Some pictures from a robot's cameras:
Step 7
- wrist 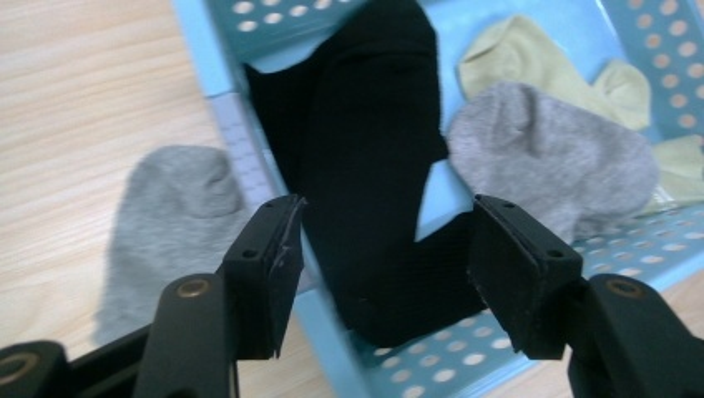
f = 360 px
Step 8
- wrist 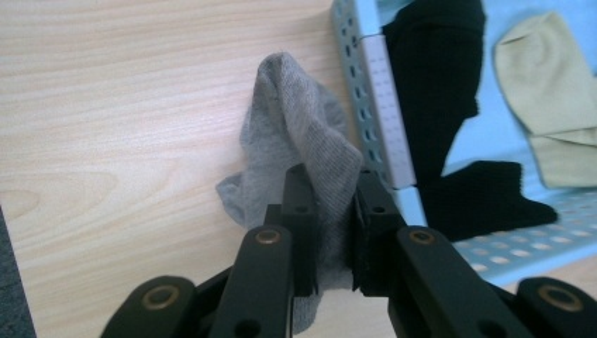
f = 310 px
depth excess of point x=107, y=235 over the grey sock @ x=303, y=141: 10.7 centimetres.
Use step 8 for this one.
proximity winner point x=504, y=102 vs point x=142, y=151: Point x=142, y=151.
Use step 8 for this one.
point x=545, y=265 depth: 17.3 centimetres.
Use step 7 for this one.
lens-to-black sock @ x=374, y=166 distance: 21.2 centimetres.
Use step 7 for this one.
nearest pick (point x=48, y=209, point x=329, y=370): Point x=329, y=370.
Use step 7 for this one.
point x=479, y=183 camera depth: 21.7 centimetres.
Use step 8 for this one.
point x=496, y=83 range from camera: 25.6 centimetres.
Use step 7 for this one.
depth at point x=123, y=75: 20.4 centimetres.
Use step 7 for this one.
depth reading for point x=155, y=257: 18.2 centimetres.
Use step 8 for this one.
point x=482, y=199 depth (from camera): 24.0 centimetres.
